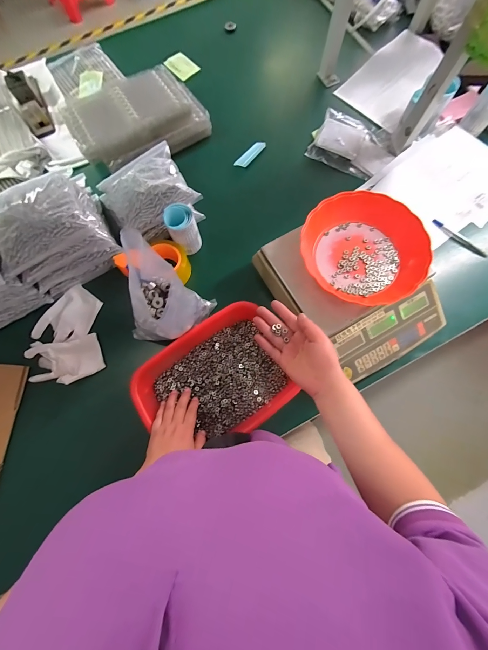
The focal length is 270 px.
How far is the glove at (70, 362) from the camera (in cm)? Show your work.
Opposite edges: (29, 378), (105, 366)
True size ≈ 16.1 cm
Size in the image = √((105 - 29)² + (378 - 366)²) = 77 px
Depth = focal length × true size / size in the image = 270 × 16.1 / 77 = 56.5 cm
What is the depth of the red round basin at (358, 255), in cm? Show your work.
Opposite edges: (299, 249), (431, 249)
True size ≈ 23.2 cm
Size in the image = 431 - 299 = 132 px
Depth = focal length × true size / size in the image = 270 × 23.2 / 132 = 47.5 cm
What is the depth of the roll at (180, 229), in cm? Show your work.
Opposite edges: (174, 203), (190, 255)
True size ≈ 11.9 cm
Size in the image = √((190 - 174)² + (255 - 203)²) = 54 px
Depth = focal length × true size / size in the image = 270 × 11.9 / 54 = 59.5 cm
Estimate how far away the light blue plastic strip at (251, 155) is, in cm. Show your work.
Opposite edges: (263, 142), (238, 166)
True size ≈ 9.0 cm
Size in the image = √((263 - 238)² + (166 - 142)²) = 35 px
Depth = focal length × true size / size in the image = 270 × 9.0 / 35 = 69.4 cm
